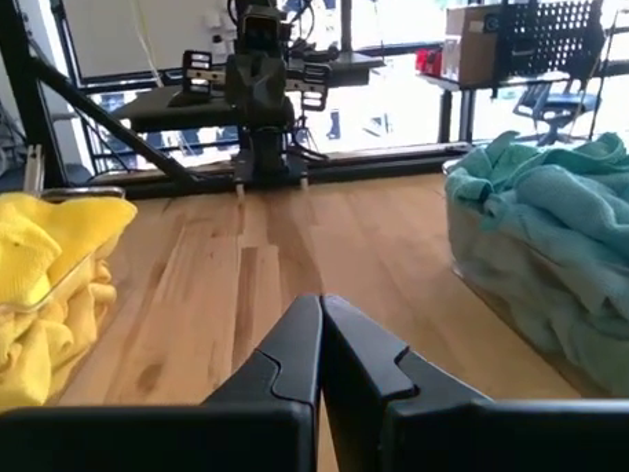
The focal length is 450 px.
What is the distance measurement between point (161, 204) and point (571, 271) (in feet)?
1.954

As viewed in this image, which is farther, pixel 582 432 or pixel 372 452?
pixel 372 452

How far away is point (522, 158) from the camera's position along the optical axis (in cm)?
43.7

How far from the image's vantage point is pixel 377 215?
0.630 m

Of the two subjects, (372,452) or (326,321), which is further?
(326,321)

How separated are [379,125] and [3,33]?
2409 millimetres

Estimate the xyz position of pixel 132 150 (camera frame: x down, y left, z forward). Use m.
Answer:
(-0.141, 0.300, 0.715)

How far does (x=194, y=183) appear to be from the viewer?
746 millimetres

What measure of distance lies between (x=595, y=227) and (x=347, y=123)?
2644 mm

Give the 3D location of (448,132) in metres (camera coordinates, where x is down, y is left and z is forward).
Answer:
(-0.622, -0.795, 2.756)

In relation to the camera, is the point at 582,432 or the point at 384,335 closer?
the point at 582,432

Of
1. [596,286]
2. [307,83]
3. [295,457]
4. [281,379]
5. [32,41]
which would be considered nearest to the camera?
[295,457]

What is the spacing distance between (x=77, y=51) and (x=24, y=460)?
326.7cm

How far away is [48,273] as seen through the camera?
322 millimetres

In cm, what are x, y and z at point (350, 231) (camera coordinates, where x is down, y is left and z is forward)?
(-0.6, -4.5, 58.6)

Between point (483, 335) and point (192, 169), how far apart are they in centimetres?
55.6

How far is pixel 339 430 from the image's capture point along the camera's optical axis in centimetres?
8.4

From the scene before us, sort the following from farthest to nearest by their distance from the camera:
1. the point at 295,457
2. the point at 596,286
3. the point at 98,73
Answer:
the point at 98,73
the point at 596,286
the point at 295,457

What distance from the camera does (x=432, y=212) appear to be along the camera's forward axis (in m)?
0.632

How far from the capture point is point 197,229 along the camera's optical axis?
615 millimetres

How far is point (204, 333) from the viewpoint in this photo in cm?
39.9

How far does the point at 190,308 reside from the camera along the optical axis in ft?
1.429

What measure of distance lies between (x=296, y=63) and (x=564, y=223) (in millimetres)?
381
